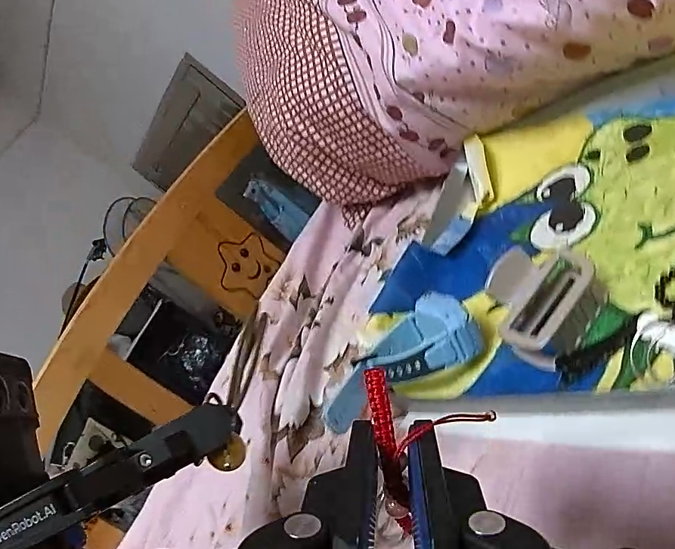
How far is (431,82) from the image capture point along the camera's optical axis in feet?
1.053

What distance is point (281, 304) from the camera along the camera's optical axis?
54.7 centimetres

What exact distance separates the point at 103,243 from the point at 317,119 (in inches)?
71.89

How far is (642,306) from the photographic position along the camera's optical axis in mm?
197

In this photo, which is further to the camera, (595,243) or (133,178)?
(133,178)

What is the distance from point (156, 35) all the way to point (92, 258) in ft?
3.447

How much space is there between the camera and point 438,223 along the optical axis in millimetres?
372

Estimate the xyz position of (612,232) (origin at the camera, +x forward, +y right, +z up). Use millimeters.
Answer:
(244, 164, 28)

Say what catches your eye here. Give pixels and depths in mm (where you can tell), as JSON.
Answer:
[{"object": "red beaded bracelet", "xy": [380, 420]}, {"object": "yellow bed rail", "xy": [149, 273], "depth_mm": 557}]

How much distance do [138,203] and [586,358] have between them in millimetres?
2223

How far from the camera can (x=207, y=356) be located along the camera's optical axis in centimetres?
204.6

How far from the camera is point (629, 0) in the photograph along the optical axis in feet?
0.642

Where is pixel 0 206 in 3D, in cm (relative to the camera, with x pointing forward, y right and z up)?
(184.7, -168.2, 37.6)

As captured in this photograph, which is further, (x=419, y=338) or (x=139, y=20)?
(x=139, y=20)

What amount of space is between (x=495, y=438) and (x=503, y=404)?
2.5 cm

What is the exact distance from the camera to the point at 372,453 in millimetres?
104

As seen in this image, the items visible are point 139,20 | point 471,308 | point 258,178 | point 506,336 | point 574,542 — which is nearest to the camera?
point 574,542

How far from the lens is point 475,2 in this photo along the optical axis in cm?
27.1
